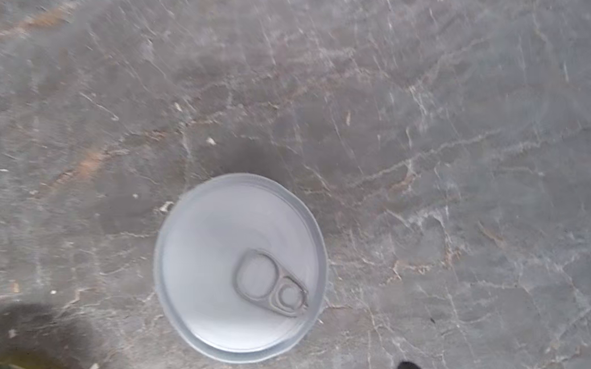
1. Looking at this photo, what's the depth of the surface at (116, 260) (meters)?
0.211
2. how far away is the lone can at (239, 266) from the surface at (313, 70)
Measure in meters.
0.137
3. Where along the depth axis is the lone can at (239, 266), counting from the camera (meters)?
0.166
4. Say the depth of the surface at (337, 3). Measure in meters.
0.261
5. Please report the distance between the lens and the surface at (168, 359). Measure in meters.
0.209
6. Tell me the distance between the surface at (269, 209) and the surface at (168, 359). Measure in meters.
0.109
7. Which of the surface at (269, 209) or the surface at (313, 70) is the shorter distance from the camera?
surface at (269, 209)
